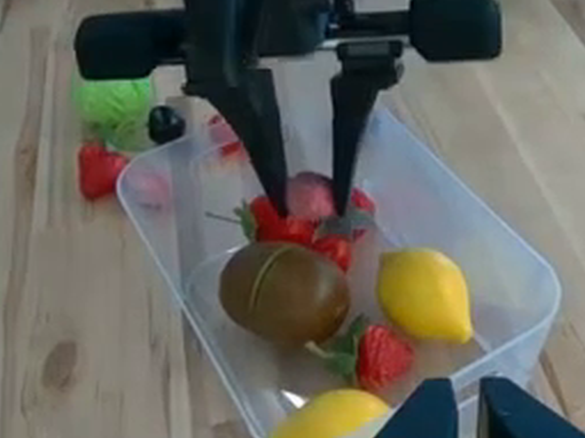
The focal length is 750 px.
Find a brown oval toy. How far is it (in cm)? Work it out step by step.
Location: (283, 287)
Endpoints: (226, 263), (341, 321)
Span in pixels = sqrt((341 - 226)^2 + (321 - 263)^2) = 129 px
Actual span: about 6.2 cm
Depth = focal length * actual span / span in pixels = 750 * 6.2 / 129 = 36.0 cm
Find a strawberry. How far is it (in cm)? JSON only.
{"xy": [370, 356], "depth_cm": 33.9}
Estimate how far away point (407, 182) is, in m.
0.401
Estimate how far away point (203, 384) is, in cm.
38.3
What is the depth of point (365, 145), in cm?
42.9
